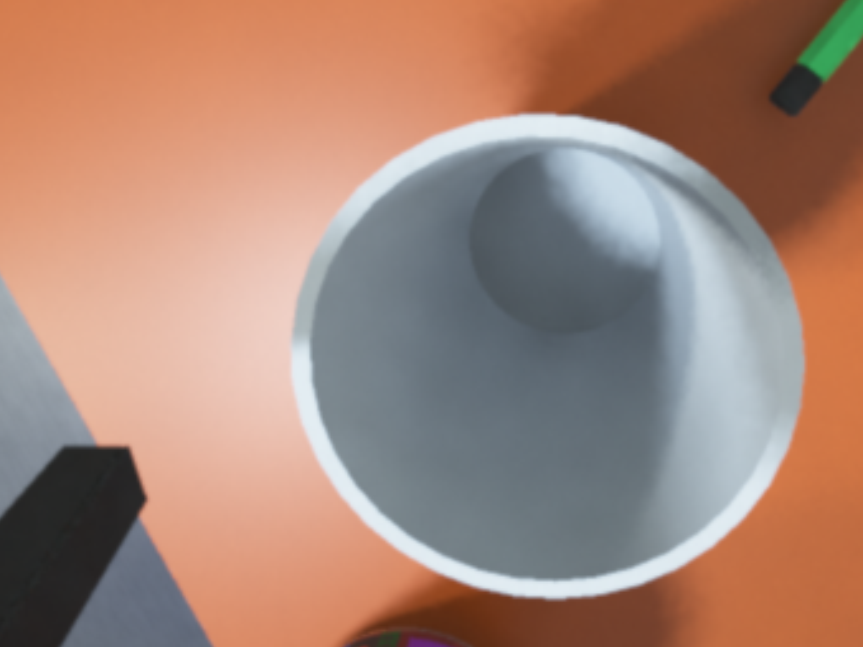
What horizontal-and-vertical displacement aligns the gripper with point (689, 1)? Answer: The lateral and vertical move bringing the gripper in line with point (689, 1) is 1.2 inches to the right and 1.3 inches up.
So if I just push forward from here, do I pass within 0.9 inches of the cup seen at (546, 356)? Answer: No.
Along the approach axis only, how far from the fingertips to the cup seen at (546, 356)? Answer: Counting only the direction the gripper points, the cup seen at (546, 356) is ahead of the jaw tips by 3.5 inches.
How much approach distance remains between the fingertips and point (689, 1)? Answer: Point (689, 1) lies ahead of the gripper tips, along the gripper axis, by 4.9 inches.
